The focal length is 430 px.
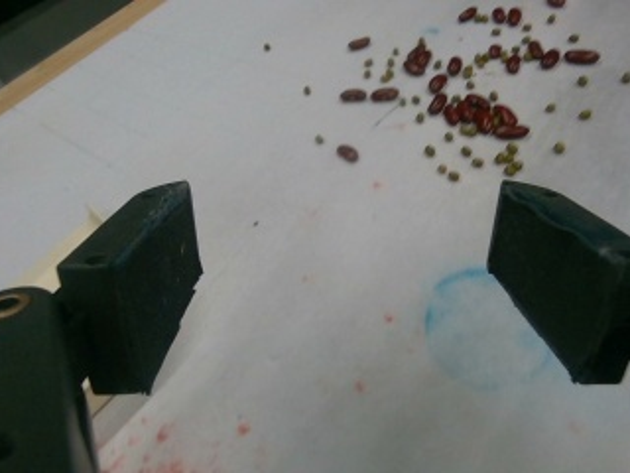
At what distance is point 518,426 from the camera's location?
138 mm

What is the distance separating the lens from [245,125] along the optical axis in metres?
0.27

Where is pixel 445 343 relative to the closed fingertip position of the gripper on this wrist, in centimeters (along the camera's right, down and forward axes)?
(4.2, 4.5, 5.2)

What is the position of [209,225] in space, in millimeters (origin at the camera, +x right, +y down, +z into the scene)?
(-54, -6, 223)

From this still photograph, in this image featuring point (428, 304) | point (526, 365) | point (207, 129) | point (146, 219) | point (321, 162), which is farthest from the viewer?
point (207, 129)

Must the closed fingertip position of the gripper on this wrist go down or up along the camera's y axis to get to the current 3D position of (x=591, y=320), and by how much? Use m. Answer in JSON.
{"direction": "down", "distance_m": 0.020}

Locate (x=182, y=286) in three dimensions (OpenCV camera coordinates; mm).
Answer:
(-31, 12, 100)

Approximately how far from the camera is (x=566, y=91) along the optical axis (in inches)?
8.69

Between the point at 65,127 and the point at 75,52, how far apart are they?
168mm

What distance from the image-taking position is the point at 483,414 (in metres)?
0.14

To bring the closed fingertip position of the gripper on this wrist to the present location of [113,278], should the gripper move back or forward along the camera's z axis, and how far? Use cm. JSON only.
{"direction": "back", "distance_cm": 3.5}

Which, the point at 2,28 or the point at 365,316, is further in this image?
the point at 2,28

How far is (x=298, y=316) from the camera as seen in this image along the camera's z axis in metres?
0.18

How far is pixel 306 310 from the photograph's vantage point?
0.18 metres

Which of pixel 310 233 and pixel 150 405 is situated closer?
pixel 150 405

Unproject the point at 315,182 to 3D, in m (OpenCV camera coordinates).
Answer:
(0.001, -0.028, 0.224)

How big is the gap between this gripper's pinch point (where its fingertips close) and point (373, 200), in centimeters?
10.3

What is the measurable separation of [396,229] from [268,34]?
0.702 ft

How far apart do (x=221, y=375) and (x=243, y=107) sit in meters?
0.17

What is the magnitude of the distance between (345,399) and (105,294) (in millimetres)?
107

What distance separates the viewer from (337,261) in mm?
192

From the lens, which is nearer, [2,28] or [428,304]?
[428,304]

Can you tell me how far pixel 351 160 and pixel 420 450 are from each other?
141 mm

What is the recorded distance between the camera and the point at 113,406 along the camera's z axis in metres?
0.17

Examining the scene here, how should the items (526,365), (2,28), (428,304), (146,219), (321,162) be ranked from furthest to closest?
(2,28) → (321,162) → (428,304) → (526,365) → (146,219)

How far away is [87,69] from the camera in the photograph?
1.181 feet

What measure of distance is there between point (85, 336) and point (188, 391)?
10.6cm
